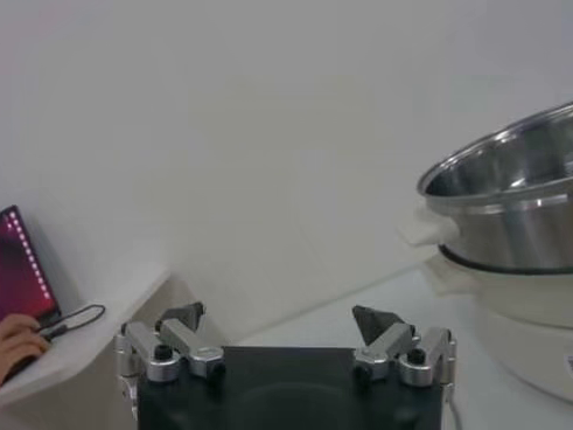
### Tell me if the surface at x=547, y=363 is beyond 8 inches from the camera.
Yes

### Tell me if the surface at x=489, y=226 is beyond 6 inches from the camera.
Yes

### Tell me if the surface at x=469, y=127 is beyond 13 inches from the camera.
Yes

### Tell me if the surface at x=549, y=101 is beyond 10 inches from the camera.
Yes

### Tell me if the surface at x=430, y=124 is beyond 20 inches from the camera.
Yes

### Tell me if the surface at x=420, y=303 is beyond 10 inches from the camera.
Yes

